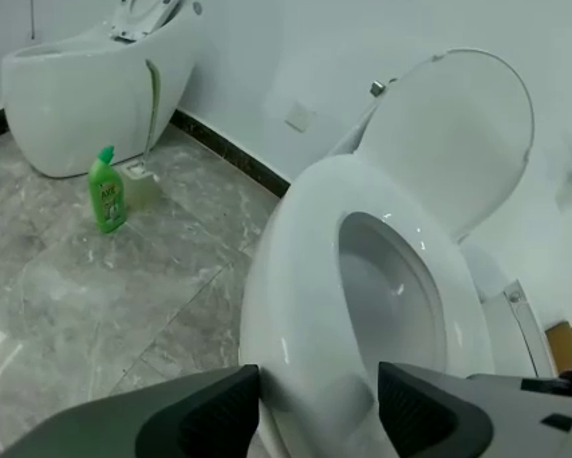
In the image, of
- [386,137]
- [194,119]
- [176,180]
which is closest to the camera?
[386,137]

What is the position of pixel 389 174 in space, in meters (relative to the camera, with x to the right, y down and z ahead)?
(0.212, -0.120, 0.393)

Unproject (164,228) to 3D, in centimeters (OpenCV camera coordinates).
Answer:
(-36.2, -1.1, 57.7)

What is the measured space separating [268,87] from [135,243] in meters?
0.72

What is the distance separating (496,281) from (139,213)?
1.44 meters

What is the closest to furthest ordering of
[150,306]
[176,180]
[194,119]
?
[150,306] → [176,180] → [194,119]

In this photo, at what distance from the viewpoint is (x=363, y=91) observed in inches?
24.57

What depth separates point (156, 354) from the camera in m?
0.36

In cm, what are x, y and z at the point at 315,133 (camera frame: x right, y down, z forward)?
(10.5, -37.3, 76.1)

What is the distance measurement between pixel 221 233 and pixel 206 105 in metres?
0.67

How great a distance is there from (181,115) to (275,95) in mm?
539

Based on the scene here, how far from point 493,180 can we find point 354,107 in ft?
1.69

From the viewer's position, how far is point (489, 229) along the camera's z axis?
22.95 inches

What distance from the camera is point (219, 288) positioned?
0.52m

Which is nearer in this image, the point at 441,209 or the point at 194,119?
the point at 441,209

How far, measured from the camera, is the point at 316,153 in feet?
2.60

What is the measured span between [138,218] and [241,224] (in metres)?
0.33

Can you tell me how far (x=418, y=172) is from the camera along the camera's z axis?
1.222 feet

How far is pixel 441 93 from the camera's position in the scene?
31.2 centimetres

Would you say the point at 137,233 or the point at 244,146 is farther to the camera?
the point at 244,146

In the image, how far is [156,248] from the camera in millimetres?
523

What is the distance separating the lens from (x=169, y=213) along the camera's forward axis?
2.044 ft

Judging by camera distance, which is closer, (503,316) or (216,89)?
(503,316)
